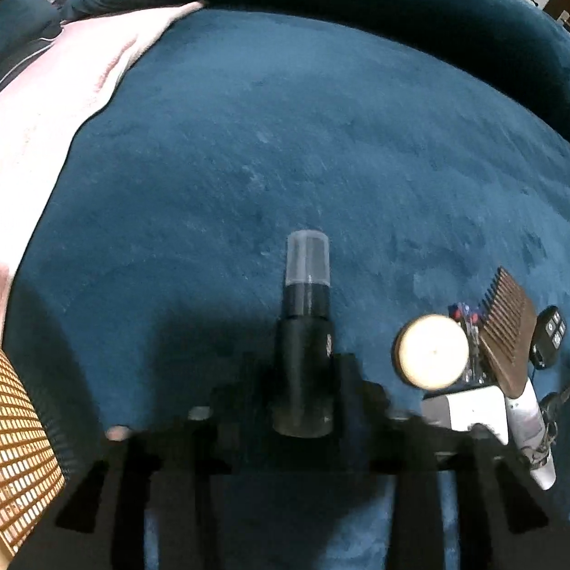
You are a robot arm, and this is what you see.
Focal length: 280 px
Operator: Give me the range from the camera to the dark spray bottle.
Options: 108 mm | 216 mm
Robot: 108 mm
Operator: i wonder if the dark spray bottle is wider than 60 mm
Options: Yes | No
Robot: No
